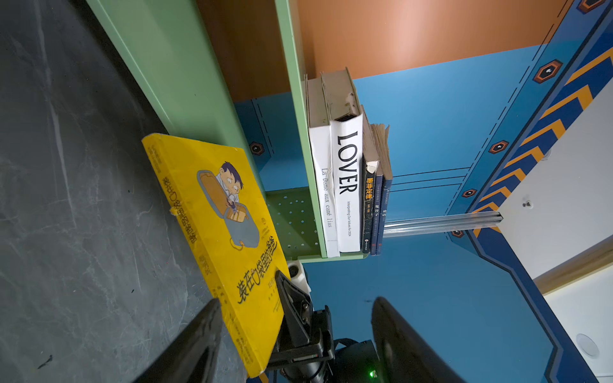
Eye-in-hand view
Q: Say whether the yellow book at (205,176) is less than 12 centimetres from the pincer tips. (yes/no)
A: no
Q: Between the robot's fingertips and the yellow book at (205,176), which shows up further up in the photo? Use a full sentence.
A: The yellow book at (205,176) is further up in the photo.
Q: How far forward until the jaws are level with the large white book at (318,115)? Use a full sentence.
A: In the pointing direction, the distance still to close between the jaws and the large white book at (318,115) is 212 millimetres.
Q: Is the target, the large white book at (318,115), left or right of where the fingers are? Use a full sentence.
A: Horizontally, the large white book at (318,115) is offset from the gripper to the right.
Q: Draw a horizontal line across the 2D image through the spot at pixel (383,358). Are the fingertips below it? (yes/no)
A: No.
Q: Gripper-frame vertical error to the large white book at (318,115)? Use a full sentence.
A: The up/down move of the end effector in its own frame that lines it up with the large white book at (318,115) is 44 millimetres up.
